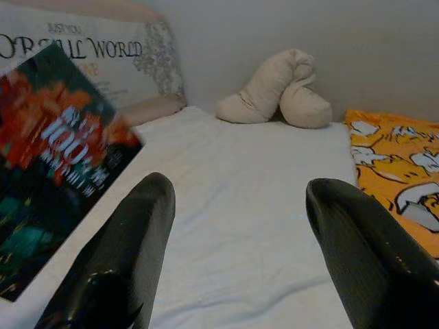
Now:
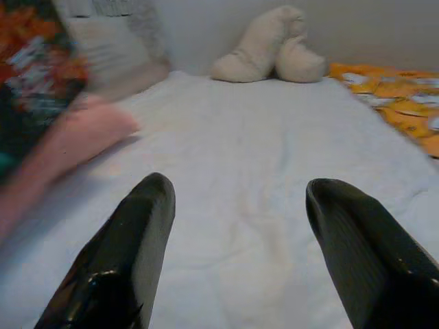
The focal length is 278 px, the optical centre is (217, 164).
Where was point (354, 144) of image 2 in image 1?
[284, 208]
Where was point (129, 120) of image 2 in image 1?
hidden
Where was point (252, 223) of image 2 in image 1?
hidden
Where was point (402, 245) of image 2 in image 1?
on the gripper
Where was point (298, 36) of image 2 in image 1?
[303, 80]
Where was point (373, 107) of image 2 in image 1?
[356, 165]
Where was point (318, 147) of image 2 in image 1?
[238, 206]
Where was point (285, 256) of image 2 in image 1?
out of view
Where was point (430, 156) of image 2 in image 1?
hidden
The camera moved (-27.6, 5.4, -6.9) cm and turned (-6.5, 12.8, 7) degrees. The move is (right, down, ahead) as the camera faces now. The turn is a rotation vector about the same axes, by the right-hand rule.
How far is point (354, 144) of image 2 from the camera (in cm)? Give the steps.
Same point in image 1: (284, 208)
Lens distortion: small
Corrected for the turn = (284, 208) rotated by (6.5, -12.8, -7) degrees = (223, 171)
Disparity in x = 223 − 354 = -131 px
Pixels from centre = 223 − 217 = 6 px
Depth = (focal length × move right − pixels from centre × move ahead) ÷ disparity = (278 × (-27.6) − 6 × (-6.9)) ÷ (-131) = (-7672.8 − (-41.4)) ÷ (-131) = -7631.4 ÷ (-131) = 58.3 cm
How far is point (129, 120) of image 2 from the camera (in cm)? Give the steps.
Same point in image 1: hidden, so can't triangulate
Depth ≈ 57.1 cm
